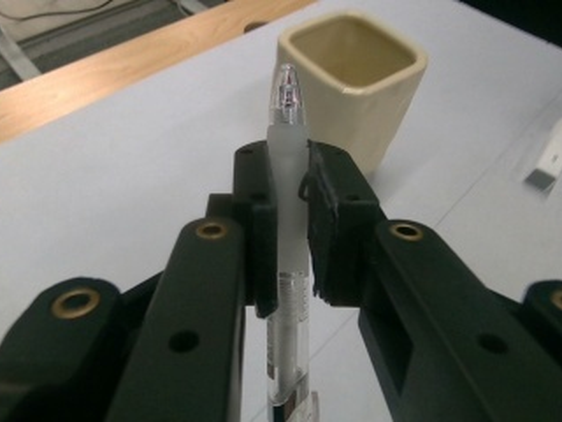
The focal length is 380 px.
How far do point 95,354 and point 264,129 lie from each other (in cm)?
31.5

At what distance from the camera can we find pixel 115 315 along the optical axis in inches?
2.47

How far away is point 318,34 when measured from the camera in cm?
27.3

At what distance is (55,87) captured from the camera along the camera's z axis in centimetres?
38.9

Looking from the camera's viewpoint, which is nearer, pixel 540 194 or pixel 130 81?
pixel 540 194

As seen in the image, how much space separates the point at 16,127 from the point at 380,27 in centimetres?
33.7

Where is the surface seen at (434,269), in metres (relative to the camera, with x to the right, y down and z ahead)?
(0.028, 0.011, 0.070)

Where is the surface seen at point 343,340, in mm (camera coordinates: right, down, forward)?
(40, 83, 247)

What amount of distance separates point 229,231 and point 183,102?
12.42 inches

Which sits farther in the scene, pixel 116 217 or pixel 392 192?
pixel 392 192

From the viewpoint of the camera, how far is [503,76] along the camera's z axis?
0.447 metres

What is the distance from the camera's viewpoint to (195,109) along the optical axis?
1.180ft

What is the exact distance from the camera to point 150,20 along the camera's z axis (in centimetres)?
162.1

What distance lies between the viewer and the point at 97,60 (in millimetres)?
422

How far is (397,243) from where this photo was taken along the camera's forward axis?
0.253ft

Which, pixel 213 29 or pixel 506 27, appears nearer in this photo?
pixel 213 29

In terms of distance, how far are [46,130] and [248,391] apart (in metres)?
0.277
